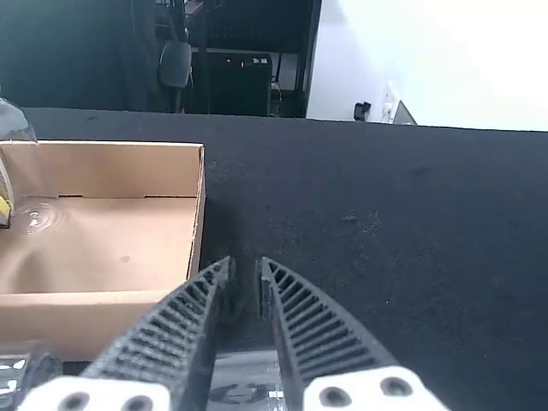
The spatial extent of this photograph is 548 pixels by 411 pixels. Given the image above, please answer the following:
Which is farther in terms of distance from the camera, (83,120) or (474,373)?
(83,120)

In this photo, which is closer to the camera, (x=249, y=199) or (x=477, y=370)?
(x=477, y=370)

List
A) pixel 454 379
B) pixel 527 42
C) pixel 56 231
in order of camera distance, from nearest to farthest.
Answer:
pixel 454 379 < pixel 56 231 < pixel 527 42

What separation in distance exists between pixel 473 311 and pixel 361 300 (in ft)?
0.217

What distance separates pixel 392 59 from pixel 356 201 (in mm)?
998

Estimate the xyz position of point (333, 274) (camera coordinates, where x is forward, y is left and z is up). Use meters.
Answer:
(0.253, -0.043, -0.047)

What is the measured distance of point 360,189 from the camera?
0.309 metres

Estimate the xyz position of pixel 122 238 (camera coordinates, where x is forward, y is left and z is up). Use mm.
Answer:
(279, 104, -25)

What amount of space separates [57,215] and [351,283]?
22.2cm

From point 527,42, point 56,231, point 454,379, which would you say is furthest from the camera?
point 527,42

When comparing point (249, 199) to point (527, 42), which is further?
point (527, 42)

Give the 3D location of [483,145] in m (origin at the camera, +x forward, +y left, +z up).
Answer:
(0.350, -0.193, 0.052)

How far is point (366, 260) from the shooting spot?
260 mm

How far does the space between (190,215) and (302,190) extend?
3.54 inches

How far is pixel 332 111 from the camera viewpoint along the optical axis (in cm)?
164.0

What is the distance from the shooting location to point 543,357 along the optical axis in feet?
0.707

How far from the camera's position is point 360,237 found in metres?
0.275

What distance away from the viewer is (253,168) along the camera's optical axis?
32.9 centimetres

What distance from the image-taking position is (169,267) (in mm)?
259

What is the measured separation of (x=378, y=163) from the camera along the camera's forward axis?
1.093ft

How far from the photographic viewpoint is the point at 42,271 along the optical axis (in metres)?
0.260
